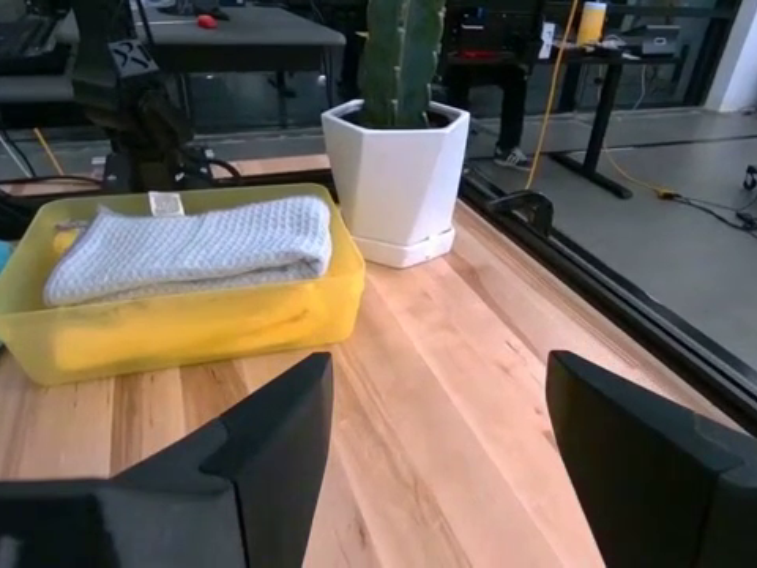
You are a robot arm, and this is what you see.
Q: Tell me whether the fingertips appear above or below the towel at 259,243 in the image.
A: below
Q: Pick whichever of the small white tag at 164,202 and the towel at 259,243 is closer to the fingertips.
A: towel
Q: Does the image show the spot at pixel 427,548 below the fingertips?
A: yes
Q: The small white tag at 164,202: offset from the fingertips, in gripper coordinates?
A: left: 20.5 cm, down: 2.9 cm and forward: 32.6 cm
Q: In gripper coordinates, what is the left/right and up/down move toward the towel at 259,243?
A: left: 11.3 cm and down: 4.9 cm
